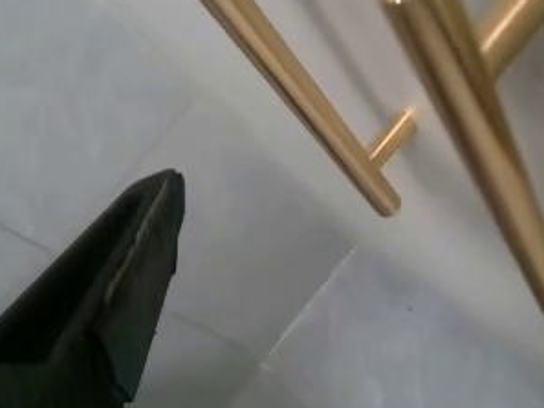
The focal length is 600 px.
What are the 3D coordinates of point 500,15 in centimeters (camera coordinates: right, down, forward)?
(4.5, -3.7, 11.2)

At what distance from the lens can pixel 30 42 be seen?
1.694 ft

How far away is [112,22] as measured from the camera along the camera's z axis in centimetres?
54.0

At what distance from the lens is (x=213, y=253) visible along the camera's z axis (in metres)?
0.725

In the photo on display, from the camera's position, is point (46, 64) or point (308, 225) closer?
point (46, 64)

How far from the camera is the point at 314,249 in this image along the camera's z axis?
0.815m

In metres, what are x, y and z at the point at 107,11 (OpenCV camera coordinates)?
(-0.135, -0.162, 0.534)

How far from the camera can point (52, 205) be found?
0.594 metres

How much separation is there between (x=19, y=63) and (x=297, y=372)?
576mm

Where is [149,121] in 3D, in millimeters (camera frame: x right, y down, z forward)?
(-113, -79, 601)

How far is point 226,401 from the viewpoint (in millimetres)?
884

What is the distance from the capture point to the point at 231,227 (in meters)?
0.722

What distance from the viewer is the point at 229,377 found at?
2.805 ft

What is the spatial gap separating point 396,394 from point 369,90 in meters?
0.633

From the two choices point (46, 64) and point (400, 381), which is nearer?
point (46, 64)

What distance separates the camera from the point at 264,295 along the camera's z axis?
0.808 metres

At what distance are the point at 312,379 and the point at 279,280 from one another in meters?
0.174

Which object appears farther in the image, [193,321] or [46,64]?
[193,321]

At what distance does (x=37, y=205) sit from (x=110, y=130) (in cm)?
9.4

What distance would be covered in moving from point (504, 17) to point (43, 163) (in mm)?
520

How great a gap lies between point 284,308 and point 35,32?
1.579ft
